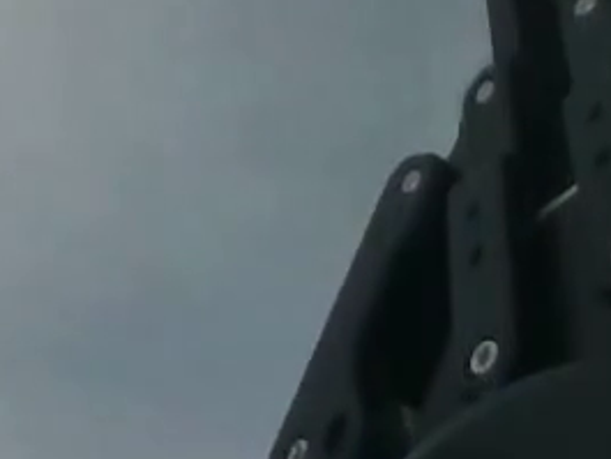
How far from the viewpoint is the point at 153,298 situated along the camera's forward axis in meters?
0.40

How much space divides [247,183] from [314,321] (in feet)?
0.18

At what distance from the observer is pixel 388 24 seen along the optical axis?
0.32 metres

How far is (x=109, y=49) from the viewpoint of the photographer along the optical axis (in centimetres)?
33.9

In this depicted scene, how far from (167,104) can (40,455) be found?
167mm

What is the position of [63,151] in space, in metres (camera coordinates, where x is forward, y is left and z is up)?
(0.367, 0.062, 0.020)

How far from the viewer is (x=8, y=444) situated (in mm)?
467

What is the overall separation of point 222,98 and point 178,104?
0.039ft

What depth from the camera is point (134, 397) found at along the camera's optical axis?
439 mm

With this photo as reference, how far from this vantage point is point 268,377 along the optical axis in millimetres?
421

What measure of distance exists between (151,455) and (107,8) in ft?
0.59

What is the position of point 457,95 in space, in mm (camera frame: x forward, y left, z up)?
(332, -36, 32)

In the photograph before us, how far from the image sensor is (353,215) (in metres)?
0.37

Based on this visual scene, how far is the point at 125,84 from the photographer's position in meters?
0.35

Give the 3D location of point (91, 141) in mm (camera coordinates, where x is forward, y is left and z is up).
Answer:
(363, 55, 23)

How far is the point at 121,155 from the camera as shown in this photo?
1.197 feet
